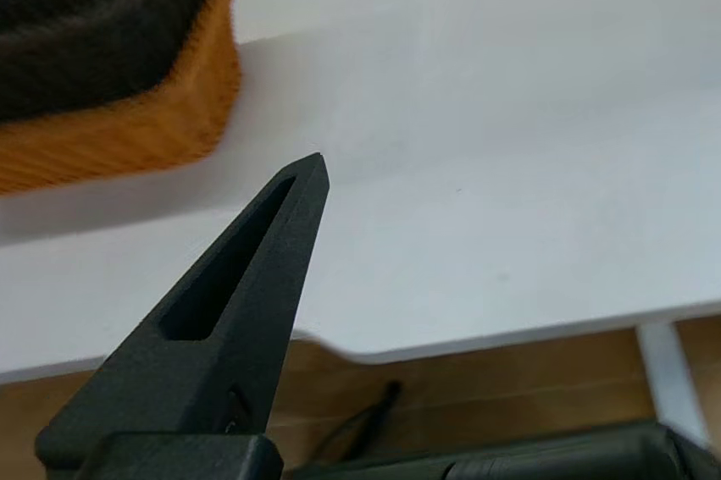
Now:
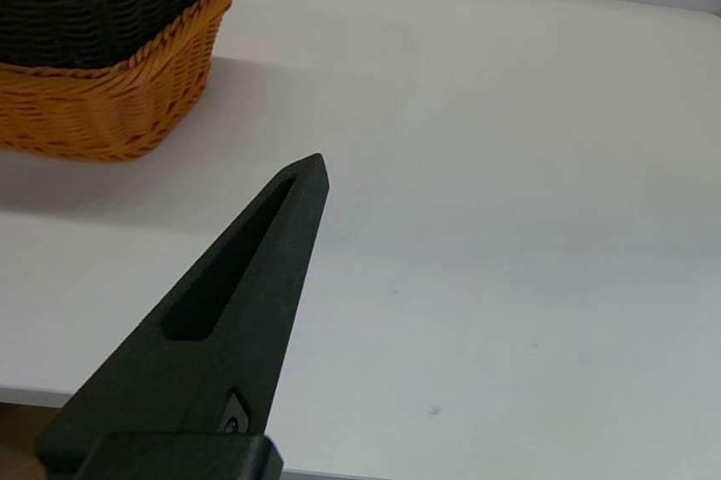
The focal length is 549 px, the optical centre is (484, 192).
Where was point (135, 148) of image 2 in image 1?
[208, 144]
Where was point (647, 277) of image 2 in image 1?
[667, 121]
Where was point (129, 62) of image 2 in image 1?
[171, 74]
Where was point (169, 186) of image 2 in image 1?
[245, 167]
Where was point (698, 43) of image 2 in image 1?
out of view
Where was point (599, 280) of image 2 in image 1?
[623, 137]
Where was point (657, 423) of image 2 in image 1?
[694, 242]
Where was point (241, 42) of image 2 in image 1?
[260, 22]
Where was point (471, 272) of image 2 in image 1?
[509, 162]
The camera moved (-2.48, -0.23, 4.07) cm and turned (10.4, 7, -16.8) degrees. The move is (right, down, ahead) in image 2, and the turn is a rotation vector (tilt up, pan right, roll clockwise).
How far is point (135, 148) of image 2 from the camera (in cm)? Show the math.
Match in image 1: (208, 144)
Lens distortion: small
Without the rotation = (208, 144) rotated by (-10.4, -7, 16.8) degrees = (136, 150)
Disparity in y = 150 − 148 = 2 px, too small to triangulate
Depth ≈ 37.9 cm
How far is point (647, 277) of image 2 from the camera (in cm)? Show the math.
Match in image 1: (667, 121)
Lens distortion: small
Without the rotation = (667, 121) rotated by (-10.4, -7, 16.8) degrees = (594, 265)
Disparity in x = 594 − 647 = -53 px
Pixels from centre = 594 − 484 = 110 px
Depth = (focal length × move right − pixels from centre × move ahead) ÷ disparity = (549 × (-2.48) − 110 × 4.07) ÷ (-53) = (-1361.52 − 447.7) ÷ (-53) = -1809.22 ÷ (-53) = 34.1 cm
